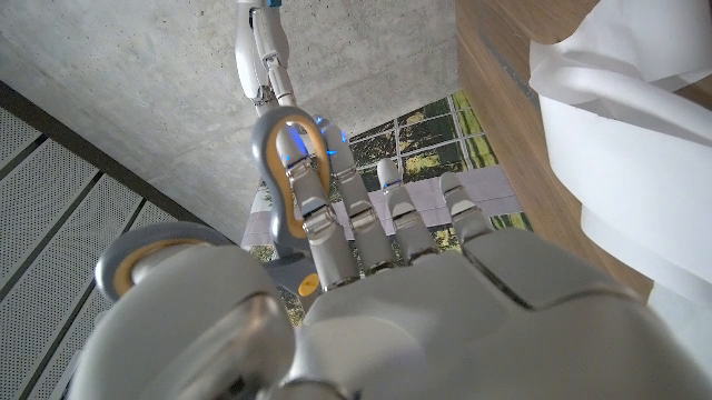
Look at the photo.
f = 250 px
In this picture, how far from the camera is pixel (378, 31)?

roughly 31.1in

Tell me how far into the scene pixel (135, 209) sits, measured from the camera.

roughly 48.2in

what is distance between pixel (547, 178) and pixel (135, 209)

roughly 63.7in

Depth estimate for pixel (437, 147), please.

roughly 31.5in

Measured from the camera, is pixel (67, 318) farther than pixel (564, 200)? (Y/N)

Y

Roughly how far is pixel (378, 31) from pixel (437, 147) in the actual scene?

roughly 15.3in

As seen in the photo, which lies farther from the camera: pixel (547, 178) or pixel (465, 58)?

pixel (465, 58)

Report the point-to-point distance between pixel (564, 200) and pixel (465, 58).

roughly 21.3in

